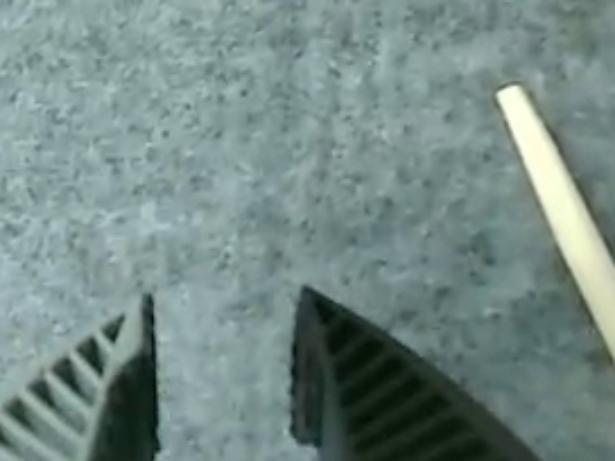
depth from camera for pixel (317, 48)
No need to be exact. Say it as you would aloud. Sixteen centimetres.
What's the range from the camera to pixel (464, 37)? No need to be exact. Say it as you would aloud. Sixteen centimetres.
distance pixel (186, 172) and pixel (453, 87)
No need to be exact. Say it as you would aloud. Four centimetres.
Estimate, in the real 3D scene, the distance from pixel (317, 48) to pixel (245, 385). No need to be exact. Say it as you would aloud. Five centimetres.
